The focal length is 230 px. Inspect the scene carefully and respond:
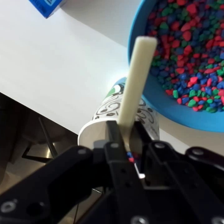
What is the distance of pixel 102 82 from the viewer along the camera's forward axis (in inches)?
12.88

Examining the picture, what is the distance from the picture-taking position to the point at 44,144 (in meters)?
1.748

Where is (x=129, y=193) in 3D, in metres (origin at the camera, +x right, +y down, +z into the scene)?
(0.006, 0.030, 0.085)

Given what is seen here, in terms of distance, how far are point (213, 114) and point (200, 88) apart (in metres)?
0.033

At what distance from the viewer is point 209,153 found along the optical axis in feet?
0.420

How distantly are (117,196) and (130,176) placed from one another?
0.016 m

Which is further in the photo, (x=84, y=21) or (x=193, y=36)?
(x=84, y=21)

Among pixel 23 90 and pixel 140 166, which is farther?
pixel 23 90

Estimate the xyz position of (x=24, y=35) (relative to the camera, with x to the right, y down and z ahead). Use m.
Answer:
(-0.122, -0.107, 0.306)

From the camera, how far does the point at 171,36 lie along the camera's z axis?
0.780 ft

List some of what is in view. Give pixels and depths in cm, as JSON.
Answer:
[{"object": "white spoon", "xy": [137, 78], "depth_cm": 13.9}]

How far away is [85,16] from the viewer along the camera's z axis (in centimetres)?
27.3

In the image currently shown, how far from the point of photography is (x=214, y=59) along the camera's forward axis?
9.88 inches

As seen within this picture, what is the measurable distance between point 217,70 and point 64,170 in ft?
0.683

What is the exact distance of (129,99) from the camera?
0.149 meters

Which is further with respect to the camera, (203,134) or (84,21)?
(203,134)

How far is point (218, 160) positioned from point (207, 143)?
0.807ft

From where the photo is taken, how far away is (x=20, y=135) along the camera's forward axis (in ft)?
5.667
